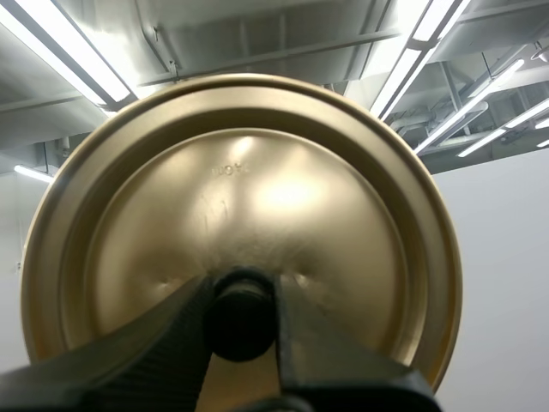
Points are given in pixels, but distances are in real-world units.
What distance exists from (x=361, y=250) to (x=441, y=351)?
54 millimetres

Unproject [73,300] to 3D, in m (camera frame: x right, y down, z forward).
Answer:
(-0.087, 0.040, 0.139)

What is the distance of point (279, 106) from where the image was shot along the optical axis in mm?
146

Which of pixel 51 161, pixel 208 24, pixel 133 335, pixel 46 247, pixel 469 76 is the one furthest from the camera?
pixel 469 76

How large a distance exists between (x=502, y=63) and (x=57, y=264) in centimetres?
410.7

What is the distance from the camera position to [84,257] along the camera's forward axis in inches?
5.61

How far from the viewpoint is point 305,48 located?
1965 mm

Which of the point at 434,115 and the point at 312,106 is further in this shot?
the point at 434,115

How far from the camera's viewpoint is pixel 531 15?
7.027ft

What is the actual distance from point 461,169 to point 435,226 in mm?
348

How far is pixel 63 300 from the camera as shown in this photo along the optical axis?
5.39 inches

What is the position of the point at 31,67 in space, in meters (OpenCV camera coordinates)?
(-1.218, -0.674, 1.614)

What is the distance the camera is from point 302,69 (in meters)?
2.12

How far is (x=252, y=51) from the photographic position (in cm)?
191.3

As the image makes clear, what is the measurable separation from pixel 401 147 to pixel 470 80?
14.466 ft

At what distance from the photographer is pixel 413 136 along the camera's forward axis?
4.41m

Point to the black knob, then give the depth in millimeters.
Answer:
[240, 320], 111 millimeters

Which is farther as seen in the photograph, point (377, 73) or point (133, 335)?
point (377, 73)
